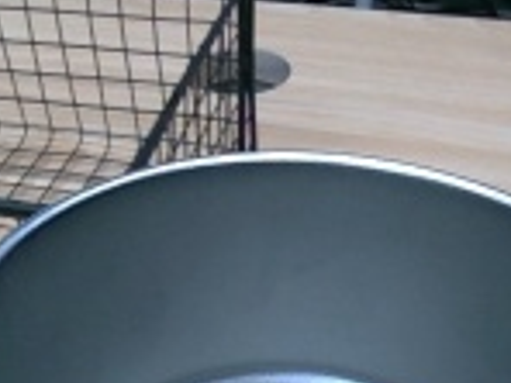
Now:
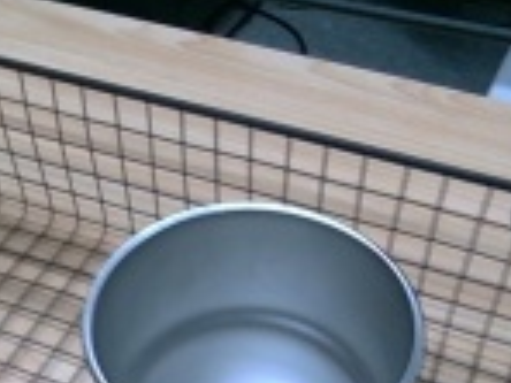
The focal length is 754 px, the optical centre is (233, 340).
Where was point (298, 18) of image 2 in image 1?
hidden
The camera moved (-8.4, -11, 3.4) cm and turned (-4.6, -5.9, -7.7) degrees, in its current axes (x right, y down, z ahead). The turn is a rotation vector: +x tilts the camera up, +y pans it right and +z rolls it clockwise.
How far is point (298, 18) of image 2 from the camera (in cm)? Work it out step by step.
In image 1: hidden, so can't triangulate
Depth by eye ≈ 167.8 cm
